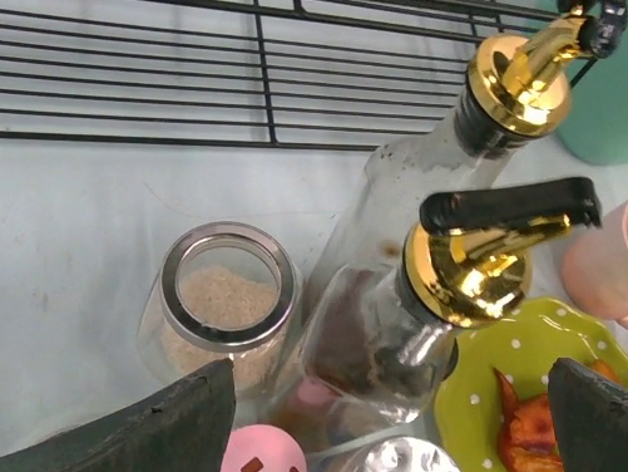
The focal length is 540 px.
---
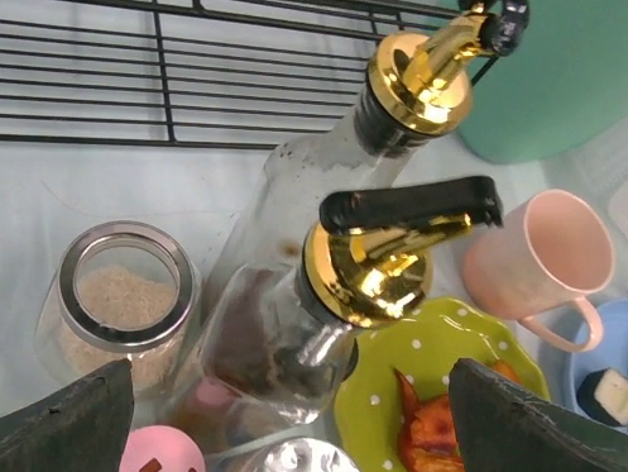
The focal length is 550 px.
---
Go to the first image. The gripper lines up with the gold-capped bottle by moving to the right.
